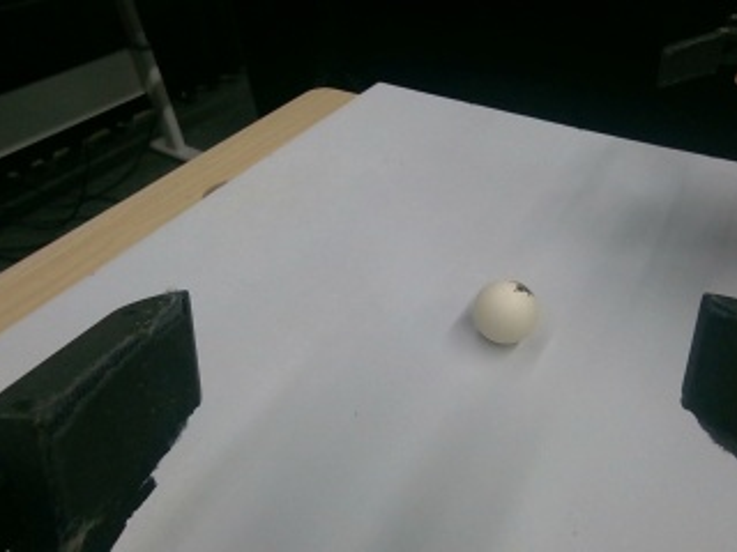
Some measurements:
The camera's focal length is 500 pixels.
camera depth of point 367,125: 21.3 inches
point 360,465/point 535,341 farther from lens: point 535,341
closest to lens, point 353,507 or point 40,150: point 353,507
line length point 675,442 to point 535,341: 3.7 inches
